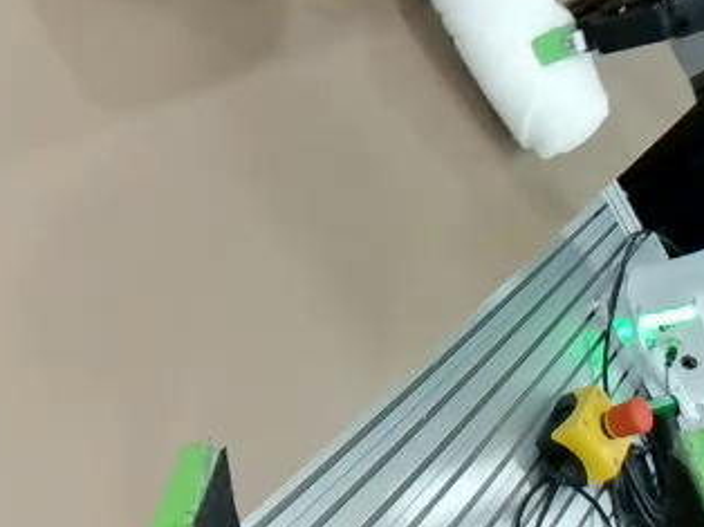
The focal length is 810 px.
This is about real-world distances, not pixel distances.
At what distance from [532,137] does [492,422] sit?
0.952ft

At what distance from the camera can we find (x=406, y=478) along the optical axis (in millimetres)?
672

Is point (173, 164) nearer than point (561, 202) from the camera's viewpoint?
Yes

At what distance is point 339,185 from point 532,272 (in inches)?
16.69

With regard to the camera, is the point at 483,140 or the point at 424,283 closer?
the point at 424,283

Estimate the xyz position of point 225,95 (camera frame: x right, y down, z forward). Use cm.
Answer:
(-7.9, -10.2, 48.9)

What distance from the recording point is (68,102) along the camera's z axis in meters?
0.41

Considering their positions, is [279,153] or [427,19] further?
[427,19]

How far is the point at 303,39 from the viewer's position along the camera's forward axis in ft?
1.82

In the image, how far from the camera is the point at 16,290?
363mm

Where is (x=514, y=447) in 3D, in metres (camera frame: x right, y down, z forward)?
(0.157, 0.182, 0.775)

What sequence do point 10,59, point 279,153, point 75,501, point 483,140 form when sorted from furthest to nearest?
point 483,140
point 279,153
point 10,59
point 75,501

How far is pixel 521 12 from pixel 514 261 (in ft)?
0.65

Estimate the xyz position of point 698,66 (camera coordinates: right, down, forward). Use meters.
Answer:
(0.933, -0.537, 2.022)

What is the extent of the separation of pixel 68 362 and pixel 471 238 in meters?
0.33

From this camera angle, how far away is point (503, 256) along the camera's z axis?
2.036 feet

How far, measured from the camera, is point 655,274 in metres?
1.00

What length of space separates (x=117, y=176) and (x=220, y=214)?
0.214 feet

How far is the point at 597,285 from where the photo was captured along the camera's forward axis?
97.7cm

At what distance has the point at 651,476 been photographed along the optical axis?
0.87m

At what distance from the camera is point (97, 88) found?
0.43 meters

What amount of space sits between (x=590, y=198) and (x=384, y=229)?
286mm

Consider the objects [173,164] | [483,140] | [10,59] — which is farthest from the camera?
[483,140]
